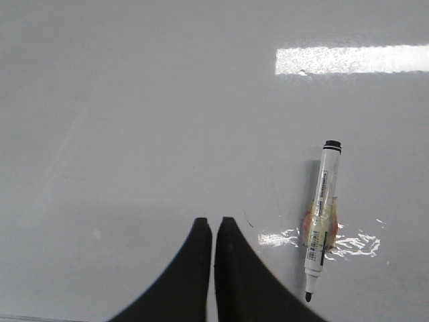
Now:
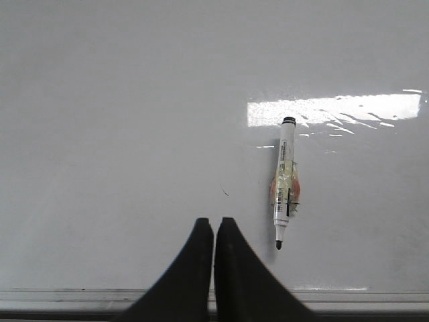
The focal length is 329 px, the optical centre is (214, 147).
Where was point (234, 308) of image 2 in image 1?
on the gripper
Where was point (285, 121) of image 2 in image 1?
[327, 146]
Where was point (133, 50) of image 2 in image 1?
[148, 32]
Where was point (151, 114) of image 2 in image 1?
[167, 119]
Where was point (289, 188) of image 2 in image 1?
[326, 232]
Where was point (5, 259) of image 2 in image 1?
[10, 284]
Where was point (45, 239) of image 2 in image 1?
[50, 265]
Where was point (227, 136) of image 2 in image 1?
[256, 153]
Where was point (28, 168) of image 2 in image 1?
[30, 179]
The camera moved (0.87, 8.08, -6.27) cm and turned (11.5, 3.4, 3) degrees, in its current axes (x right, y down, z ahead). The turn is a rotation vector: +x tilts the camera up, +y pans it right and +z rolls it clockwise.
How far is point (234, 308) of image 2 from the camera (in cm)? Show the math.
In image 1: it moves with the camera, so can't triangulate
Depth ≈ 6.5 cm
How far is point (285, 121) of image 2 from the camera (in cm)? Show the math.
In image 1: (327, 146)
Lens distortion: small
Corrected for the turn = (327, 146) rotated by (-11.5, -3.4, -3) degrees = (309, 207)
Parallax in y = 207 - 121 = 86 px
Pixels from centre = 207 - 147 = 60 px
Depth = (focal length × move down - pixels from centre × move ahead) / parallax = (329 × 8.08 - 60 × (-6.27)) / 86 = (2658.32 - (-376.2)) / 86 = 3034.52 / 86 = 35.3 cm
